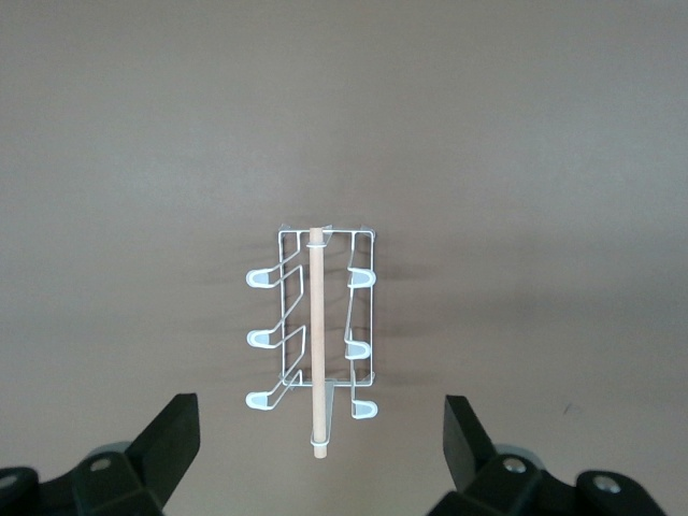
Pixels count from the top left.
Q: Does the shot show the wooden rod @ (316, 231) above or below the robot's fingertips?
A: above
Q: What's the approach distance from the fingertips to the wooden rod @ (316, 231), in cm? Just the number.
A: 25.6
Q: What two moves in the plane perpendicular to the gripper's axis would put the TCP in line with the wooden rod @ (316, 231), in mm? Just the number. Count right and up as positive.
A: [-21, 71]
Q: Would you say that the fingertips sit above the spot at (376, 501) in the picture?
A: yes
